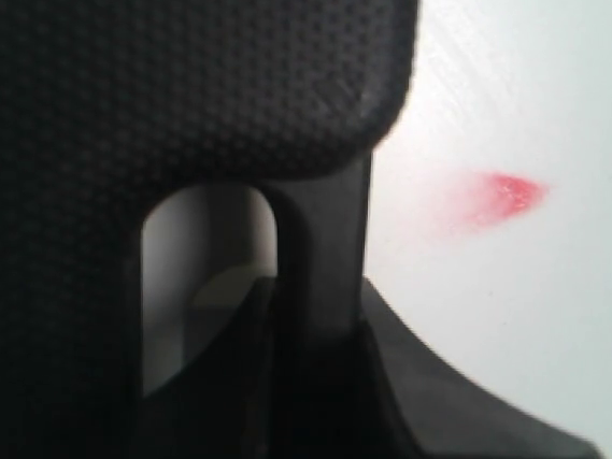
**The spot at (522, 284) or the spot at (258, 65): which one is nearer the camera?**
The spot at (258, 65).

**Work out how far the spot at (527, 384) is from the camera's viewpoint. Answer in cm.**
15.4 centimeters.

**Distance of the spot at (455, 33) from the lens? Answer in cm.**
12.0 centimeters.

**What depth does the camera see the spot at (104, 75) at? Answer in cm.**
6.5 centimeters.

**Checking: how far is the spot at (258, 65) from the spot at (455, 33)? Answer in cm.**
7.0 centimeters.

